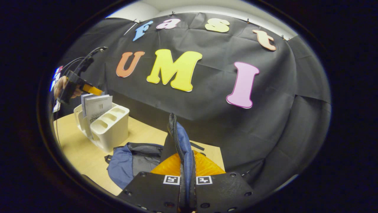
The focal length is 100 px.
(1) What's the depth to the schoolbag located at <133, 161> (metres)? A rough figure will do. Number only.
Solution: 0.33
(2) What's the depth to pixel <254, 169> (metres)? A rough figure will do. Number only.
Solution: 0.52
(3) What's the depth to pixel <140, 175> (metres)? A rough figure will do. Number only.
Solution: 0.06
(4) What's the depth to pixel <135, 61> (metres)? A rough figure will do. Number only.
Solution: 0.62
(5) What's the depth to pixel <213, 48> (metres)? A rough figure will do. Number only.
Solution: 0.48
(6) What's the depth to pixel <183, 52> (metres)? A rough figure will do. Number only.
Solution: 0.53
